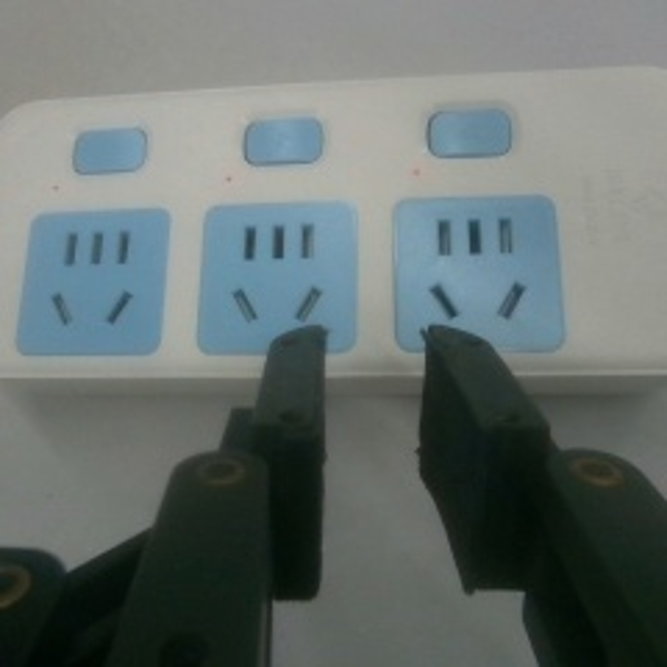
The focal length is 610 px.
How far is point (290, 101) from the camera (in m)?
0.141
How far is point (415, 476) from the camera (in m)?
0.147
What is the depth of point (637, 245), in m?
0.125
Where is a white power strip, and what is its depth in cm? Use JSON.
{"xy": [484, 201], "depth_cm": 13.0}
